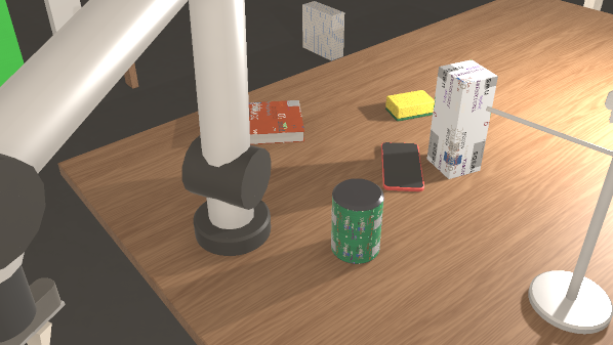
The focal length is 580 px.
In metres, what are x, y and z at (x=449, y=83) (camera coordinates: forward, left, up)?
(0.978, -0.238, 0.149)

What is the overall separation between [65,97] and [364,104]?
854mm

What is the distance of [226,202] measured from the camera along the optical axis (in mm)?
857

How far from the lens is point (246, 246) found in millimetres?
887

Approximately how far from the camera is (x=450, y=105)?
3.251 feet

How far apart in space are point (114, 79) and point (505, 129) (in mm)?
869

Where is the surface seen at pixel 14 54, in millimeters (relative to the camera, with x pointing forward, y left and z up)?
(2100, 1072, 433)

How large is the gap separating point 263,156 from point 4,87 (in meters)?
0.423

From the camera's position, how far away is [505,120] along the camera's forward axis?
4.002 ft

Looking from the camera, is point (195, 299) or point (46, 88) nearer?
point (46, 88)

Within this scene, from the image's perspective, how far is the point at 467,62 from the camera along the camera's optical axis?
1004mm

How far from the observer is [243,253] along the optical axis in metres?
0.892

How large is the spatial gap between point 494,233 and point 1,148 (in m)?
0.729

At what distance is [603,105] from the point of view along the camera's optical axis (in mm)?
1266

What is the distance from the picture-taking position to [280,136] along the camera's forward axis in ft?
3.764
